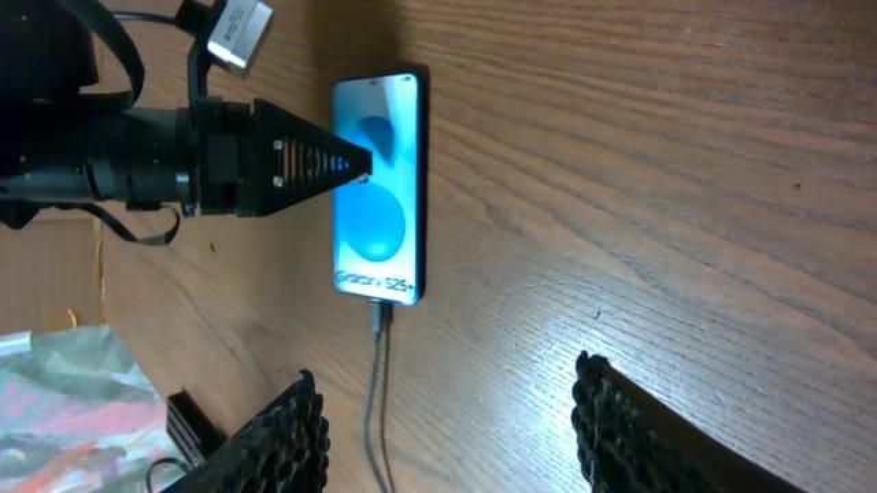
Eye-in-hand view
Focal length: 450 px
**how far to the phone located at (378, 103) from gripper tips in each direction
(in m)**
Left: 0.040 metres, up: 0.033 metres and forward: 0.244 metres.

